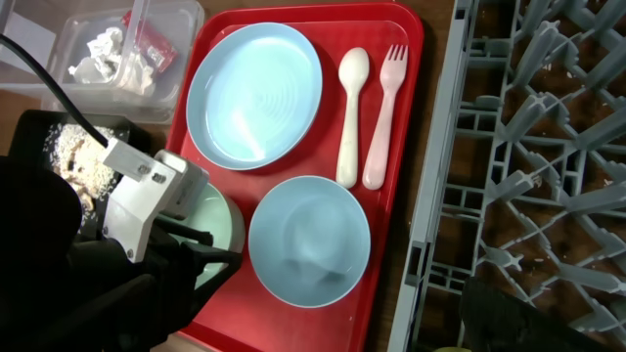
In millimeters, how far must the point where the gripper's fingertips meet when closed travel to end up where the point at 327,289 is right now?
222

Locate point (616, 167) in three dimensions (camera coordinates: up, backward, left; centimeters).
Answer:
(0.6, -23.7, -23.2)

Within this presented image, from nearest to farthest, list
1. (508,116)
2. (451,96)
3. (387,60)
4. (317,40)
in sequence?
1. (451,96)
2. (508,116)
3. (387,60)
4. (317,40)

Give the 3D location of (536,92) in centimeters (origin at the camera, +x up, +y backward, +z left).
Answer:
(7.4, -28.1, -20.2)

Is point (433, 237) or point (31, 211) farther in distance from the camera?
point (433, 237)

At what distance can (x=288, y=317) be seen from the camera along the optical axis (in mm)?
331

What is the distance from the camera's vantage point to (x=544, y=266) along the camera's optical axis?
0.257 meters

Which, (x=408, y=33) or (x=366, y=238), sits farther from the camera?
(x=408, y=33)

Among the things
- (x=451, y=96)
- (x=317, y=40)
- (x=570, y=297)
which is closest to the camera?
(x=451, y=96)

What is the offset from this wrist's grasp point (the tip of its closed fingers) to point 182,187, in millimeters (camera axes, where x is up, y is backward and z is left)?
(26, -126, 89)

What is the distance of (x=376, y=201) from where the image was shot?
31.7 centimetres

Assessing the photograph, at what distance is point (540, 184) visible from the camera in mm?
265

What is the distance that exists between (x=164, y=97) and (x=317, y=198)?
277mm

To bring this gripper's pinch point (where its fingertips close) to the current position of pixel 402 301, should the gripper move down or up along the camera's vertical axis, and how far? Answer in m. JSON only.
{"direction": "down", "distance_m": 0.047}

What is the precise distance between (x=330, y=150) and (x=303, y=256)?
0.386 ft

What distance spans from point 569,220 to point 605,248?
0.029 meters

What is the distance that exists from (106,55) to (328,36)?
343 mm

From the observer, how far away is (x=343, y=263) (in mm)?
317

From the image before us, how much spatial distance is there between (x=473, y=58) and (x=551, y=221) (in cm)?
15.9

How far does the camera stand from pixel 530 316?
68 millimetres

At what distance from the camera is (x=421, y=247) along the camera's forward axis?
0.681 feet

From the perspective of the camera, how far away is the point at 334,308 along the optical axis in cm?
31.6

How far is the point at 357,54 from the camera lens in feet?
1.143

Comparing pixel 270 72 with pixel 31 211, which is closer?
pixel 31 211

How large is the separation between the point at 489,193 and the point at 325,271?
0.556ft

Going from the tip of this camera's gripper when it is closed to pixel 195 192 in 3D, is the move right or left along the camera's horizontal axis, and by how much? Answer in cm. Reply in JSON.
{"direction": "left", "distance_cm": 8.5}

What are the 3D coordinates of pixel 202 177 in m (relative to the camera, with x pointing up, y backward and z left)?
(-0.002, -0.236, 0.080)
